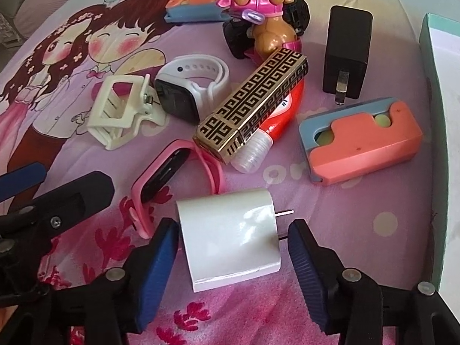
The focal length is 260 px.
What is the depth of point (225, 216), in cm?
11.2
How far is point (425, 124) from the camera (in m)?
0.137
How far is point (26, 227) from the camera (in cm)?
7.3
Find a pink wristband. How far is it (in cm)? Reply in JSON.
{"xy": [165, 177], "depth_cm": 15.3}
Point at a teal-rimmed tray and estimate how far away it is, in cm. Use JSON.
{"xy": [436, 152], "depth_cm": 11.7}
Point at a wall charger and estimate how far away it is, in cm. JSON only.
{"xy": [232, 238], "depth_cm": 11.0}
